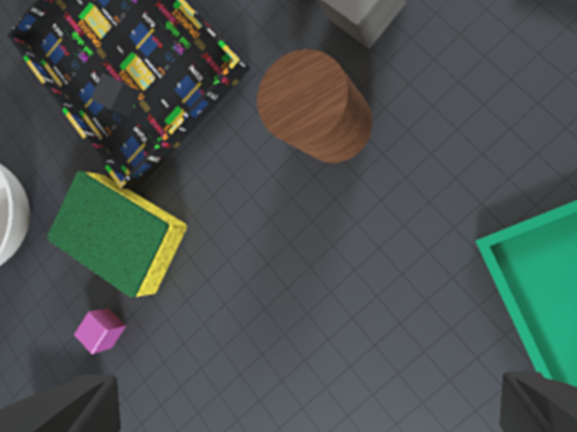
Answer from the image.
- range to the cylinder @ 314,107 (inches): 10.5
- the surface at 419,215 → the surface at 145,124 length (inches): 8.8
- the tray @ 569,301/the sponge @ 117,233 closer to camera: tray
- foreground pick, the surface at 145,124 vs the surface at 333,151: surface at 333,151
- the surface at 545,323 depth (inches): 11.1
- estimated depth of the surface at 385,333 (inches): 12.5
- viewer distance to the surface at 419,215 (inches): 12.3
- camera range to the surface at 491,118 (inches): 11.8
